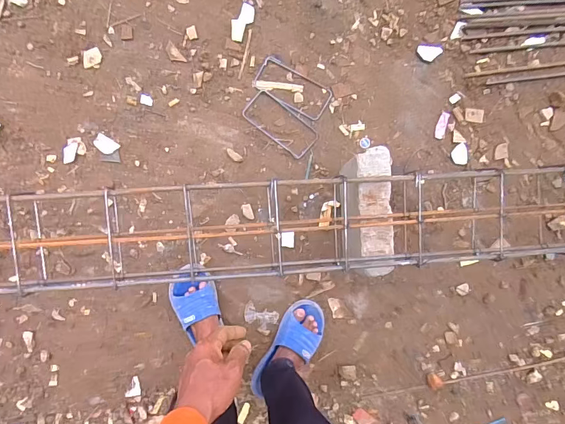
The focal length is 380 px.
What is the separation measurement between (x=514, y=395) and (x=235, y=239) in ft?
2.988

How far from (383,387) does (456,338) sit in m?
0.244

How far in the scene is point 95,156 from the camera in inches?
38.52

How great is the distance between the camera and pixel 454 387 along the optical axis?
3.541 feet

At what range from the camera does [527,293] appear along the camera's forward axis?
106.6cm

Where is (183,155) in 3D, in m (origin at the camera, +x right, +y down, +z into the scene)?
(-0.259, -0.147, 0.998)

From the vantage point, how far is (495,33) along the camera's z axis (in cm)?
100.9

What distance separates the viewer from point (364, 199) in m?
0.839

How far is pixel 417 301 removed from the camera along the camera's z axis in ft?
3.453

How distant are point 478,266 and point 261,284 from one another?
0.599 meters

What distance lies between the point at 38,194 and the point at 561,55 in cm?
141.3

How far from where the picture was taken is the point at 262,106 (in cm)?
100.3

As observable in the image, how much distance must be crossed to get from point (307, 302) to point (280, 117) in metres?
0.498

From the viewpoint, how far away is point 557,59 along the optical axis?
3.349ft

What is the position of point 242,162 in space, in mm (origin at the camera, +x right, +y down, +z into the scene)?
(-105, -131, 1007)

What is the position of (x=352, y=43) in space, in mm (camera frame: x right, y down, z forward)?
(182, -440, 997)

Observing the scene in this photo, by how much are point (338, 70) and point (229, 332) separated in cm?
75.5

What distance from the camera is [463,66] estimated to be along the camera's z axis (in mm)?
1018
